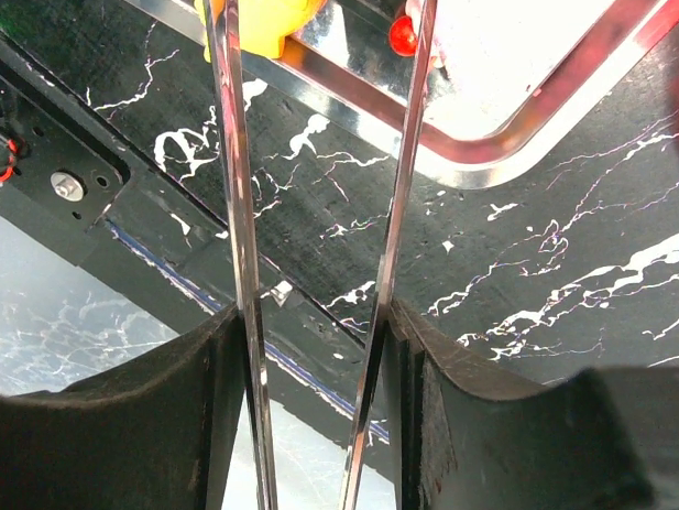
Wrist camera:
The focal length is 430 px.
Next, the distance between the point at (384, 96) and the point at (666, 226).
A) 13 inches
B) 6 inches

B

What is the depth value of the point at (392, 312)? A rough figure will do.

5 inches

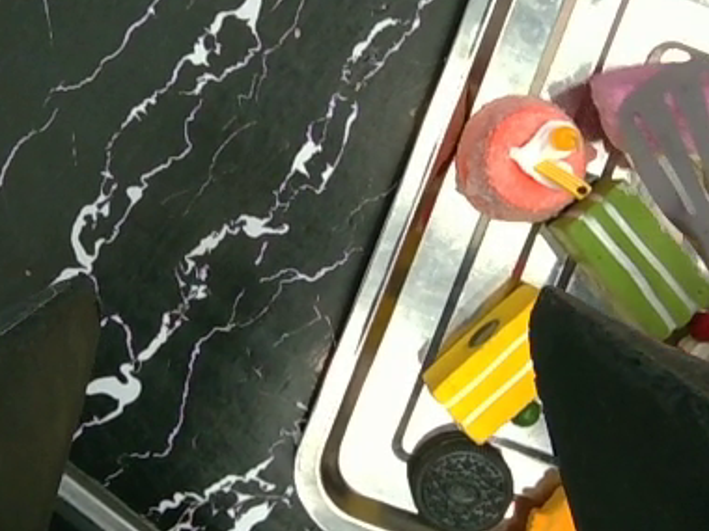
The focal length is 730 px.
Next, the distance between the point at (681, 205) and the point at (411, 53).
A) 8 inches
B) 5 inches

B

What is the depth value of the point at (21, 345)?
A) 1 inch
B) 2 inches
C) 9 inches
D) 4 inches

D

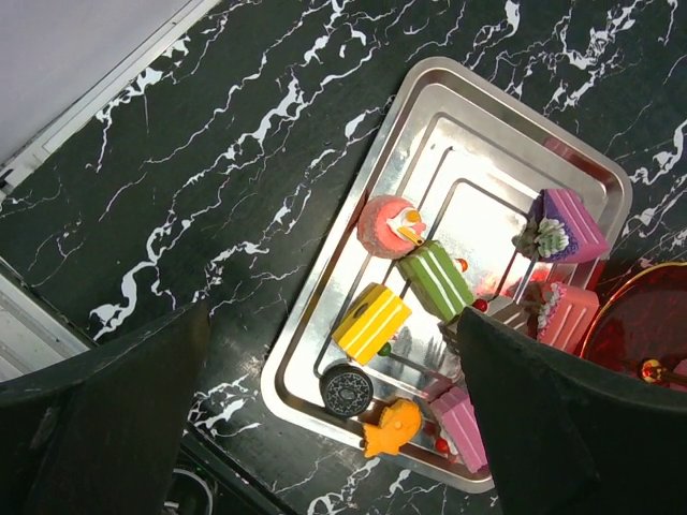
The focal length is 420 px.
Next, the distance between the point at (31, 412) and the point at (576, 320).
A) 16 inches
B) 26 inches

A

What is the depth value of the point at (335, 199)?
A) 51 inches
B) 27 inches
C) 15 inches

C

